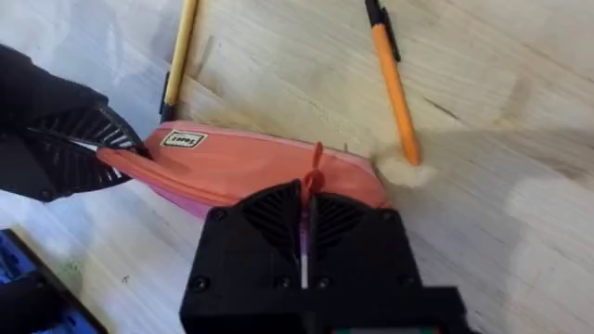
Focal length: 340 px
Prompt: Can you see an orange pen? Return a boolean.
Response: True

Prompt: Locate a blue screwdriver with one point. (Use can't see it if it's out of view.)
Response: can't see it

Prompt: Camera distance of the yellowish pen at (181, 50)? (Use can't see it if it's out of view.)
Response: 32.8 cm

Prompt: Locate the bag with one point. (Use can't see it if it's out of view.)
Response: (233, 167)

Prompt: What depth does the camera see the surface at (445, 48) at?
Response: 25.8 cm

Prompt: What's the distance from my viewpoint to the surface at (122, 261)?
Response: 36.6 cm

